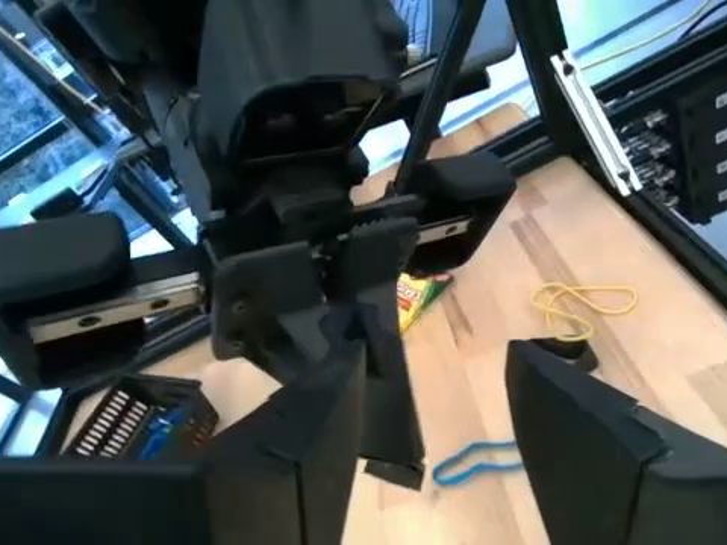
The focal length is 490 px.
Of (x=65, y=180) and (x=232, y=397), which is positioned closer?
(x=232, y=397)

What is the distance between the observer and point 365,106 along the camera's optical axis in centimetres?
15.4

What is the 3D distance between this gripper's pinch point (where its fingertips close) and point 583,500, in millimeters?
44

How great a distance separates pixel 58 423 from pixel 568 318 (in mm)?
646

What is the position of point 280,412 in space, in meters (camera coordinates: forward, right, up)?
(0.071, -0.012, -0.020)

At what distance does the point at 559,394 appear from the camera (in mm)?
77

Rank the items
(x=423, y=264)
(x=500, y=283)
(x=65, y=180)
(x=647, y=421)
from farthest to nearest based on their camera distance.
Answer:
(x=65, y=180), (x=500, y=283), (x=423, y=264), (x=647, y=421)

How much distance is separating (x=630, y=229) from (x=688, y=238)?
0.049 m

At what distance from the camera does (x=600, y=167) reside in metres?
0.486

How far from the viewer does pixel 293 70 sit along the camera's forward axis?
131 millimetres

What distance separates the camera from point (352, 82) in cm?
14.0

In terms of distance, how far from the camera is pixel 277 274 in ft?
0.496

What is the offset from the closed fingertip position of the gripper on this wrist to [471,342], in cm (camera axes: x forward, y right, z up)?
(31.8, 8.0, -4.2)

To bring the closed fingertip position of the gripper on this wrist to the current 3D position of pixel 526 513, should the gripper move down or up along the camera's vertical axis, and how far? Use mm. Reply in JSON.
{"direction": "down", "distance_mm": 137}

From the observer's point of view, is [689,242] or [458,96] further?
[458,96]

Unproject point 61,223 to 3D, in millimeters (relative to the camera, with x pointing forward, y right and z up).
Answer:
(138, -83, 14)

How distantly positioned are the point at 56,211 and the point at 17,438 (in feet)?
4.470

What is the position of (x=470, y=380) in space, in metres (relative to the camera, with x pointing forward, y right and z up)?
(0.400, 0.089, -0.089)

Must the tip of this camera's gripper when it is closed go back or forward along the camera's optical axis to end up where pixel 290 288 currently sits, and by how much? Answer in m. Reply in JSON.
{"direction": "forward", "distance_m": 0.045}

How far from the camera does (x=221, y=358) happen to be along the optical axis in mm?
179

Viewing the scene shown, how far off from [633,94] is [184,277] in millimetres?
535

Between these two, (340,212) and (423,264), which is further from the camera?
(423,264)

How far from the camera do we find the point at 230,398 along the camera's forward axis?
21.16 inches

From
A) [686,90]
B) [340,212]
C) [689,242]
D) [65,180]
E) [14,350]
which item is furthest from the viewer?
[65,180]

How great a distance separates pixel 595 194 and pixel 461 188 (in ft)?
1.141

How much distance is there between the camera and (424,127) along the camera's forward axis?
0.505 m

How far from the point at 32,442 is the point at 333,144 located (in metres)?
2.800
